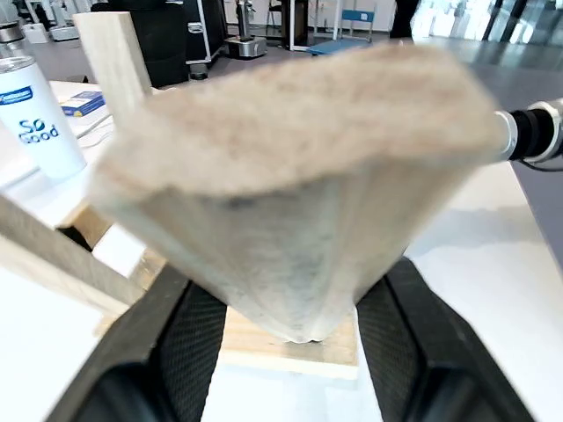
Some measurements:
deeper of point (325, 406) and point (340, 161) - Point (325, 406)
point (385, 265) camera distance - 62 mm
Euclidean point (522, 265)–point (385, 265) - 358 mm
sensor-to-point (210, 290) distance - 71 mm
distance camera to point (88, 121) - 622 mm
